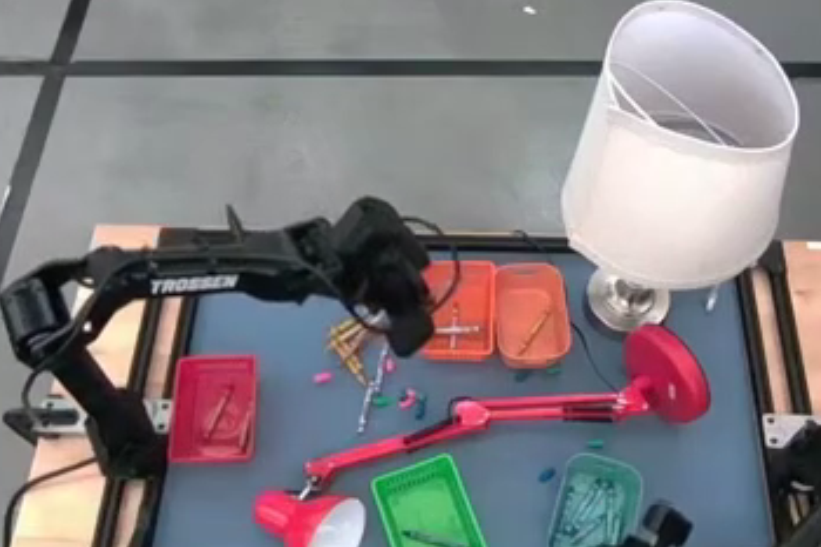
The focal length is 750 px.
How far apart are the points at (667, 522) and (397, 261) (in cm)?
42.6
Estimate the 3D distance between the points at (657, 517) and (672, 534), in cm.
2.3
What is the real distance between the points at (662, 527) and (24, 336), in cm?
63.8
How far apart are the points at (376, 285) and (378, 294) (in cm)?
1.6
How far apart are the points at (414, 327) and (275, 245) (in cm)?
19.4
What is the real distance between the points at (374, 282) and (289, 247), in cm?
12.3
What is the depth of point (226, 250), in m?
0.777
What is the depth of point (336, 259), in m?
0.826
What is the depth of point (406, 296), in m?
0.935
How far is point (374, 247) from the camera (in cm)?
83.3
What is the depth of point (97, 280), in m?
0.690
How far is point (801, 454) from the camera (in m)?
0.906
